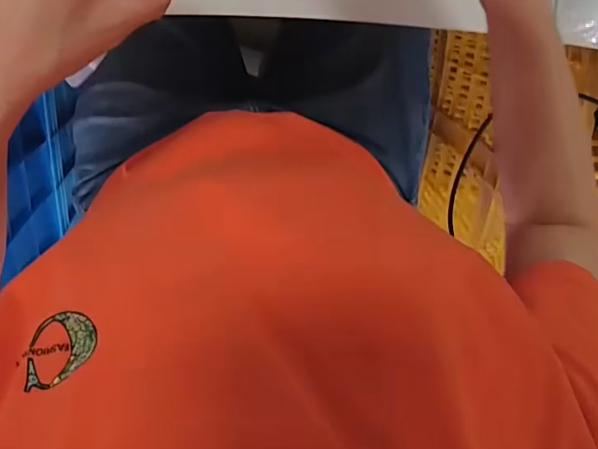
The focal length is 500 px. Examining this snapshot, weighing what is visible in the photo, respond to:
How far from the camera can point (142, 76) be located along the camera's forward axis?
0.50 metres

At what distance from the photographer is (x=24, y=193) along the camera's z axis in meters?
0.69

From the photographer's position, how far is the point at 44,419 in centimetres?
18.8

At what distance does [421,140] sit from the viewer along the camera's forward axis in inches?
21.92

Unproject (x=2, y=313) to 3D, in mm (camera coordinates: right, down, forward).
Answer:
(-156, 55, 238)

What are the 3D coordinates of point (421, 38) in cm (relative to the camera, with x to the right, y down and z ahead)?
(14.4, -19.2, 51.9)

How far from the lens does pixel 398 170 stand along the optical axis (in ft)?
1.74

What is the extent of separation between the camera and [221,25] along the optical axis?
532 mm

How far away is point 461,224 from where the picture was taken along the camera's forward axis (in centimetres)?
82.4

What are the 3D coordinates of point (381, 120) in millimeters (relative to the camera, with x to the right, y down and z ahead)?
(85, -99, 497)

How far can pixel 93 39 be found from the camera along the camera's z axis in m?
0.23

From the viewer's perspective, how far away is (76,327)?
0.22 m
